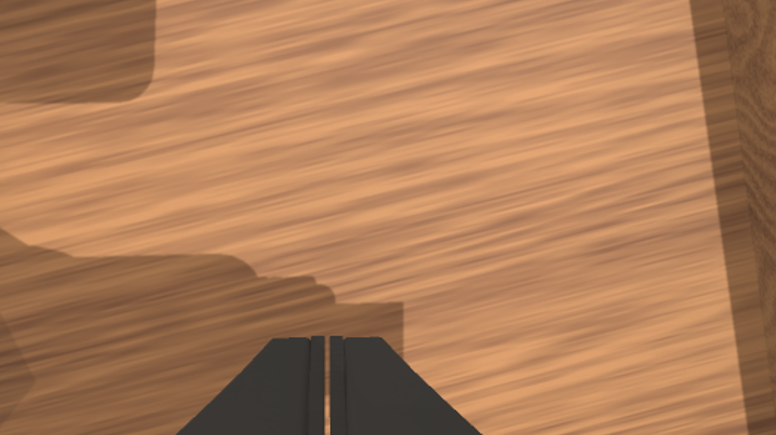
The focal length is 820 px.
Prompt: Distance of the tray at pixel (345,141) from the gripper fingertips?
Response: about 44 mm

Prompt: So is the spot at pixel (99,74) left of the fingers, or right of them?
Response: left

Prompt: Question for the scene: gripper goes 16 mm ahead in its facing direction — is the spot at pixel (99,74) still beyond it?
Response: yes

Prompt: Seen from my wrist camera, is the spot at pixel (99,74) above or below my line, and how far?
Response: 40 mm up

